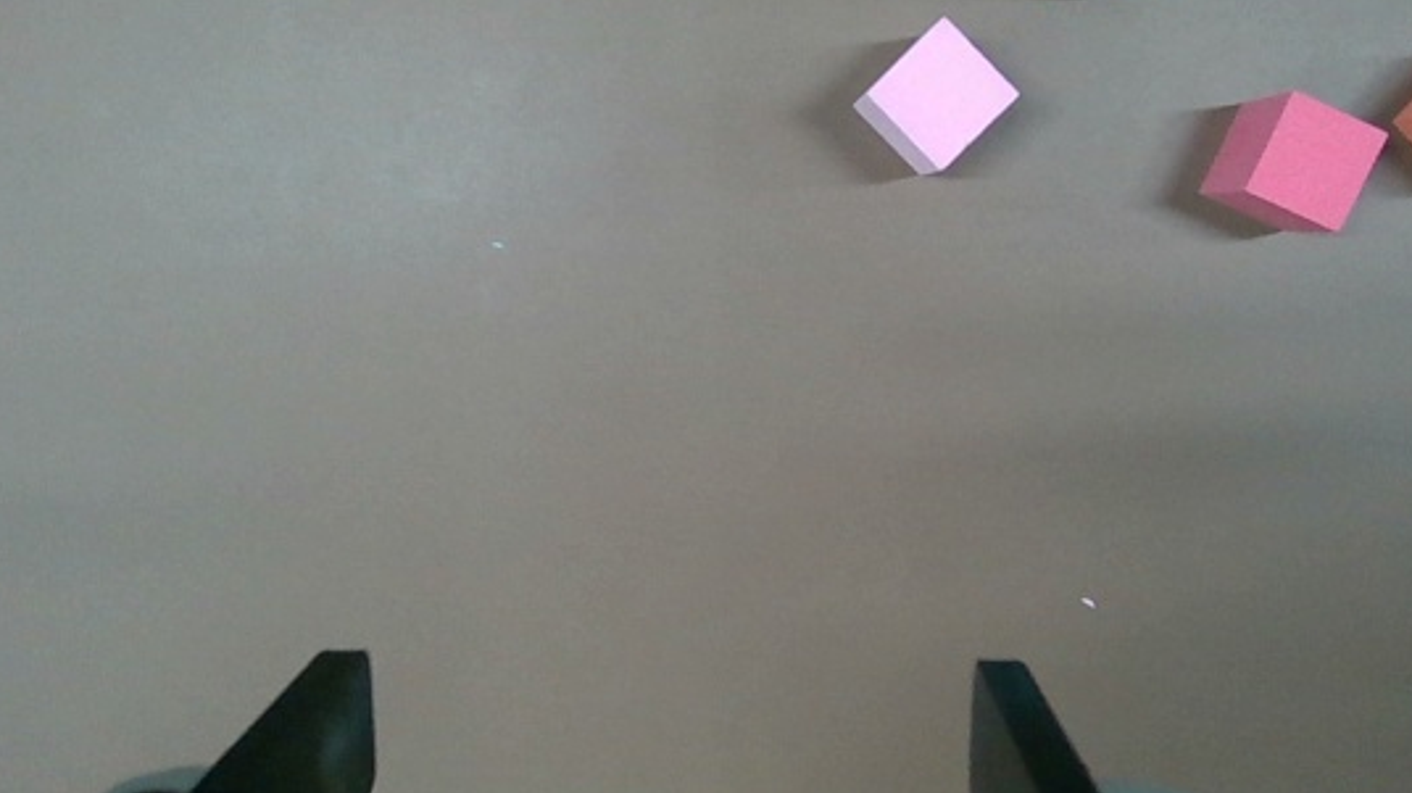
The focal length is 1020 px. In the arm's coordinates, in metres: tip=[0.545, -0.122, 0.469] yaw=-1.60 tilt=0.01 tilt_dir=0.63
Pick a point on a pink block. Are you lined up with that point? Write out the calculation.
Pink block: at (936, 98)
Where the gripper would land: (729, 366)
Gap right in the picture ≈ 0.117 m
Gap up in the picture ≈ 0.152 m
Picture right, in the arm's axes = (cos(yaw), sin(yaw)) = (cos(-1.60), sin(-1.60)) = (-0.029, -1.000)
Picture up, in the arm's axes = (-sin(yaw), cos(yaw)) = (1.000, -0.029)
Move = gap right × picture right + gap up × picture up = 0.117 × (-0.029, -1.000) + 0.152 × (1.000, -0.029) = (0.149, -0.121) m
Target = tip + move = (0.545, -0.122) + (0.149, -0.121) = (0.694, -0.243) m
Distance to move = √(0.149² + (-0.121)²) = 0.192 m
Lined up (within 0.02 m)? 0.192 ≥ 0.02, so no
